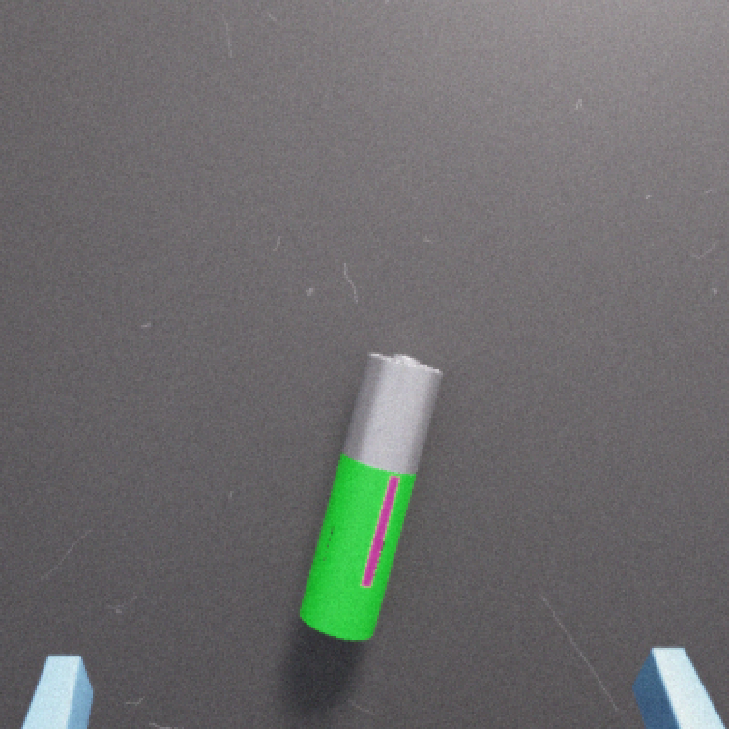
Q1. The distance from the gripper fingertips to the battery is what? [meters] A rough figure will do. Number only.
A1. 0.06

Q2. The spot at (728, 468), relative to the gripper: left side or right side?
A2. right

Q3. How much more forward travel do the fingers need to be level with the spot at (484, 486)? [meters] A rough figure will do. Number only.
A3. 0.07

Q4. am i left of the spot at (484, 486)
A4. yes

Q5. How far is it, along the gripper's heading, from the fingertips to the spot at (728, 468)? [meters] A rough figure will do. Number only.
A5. 0.06

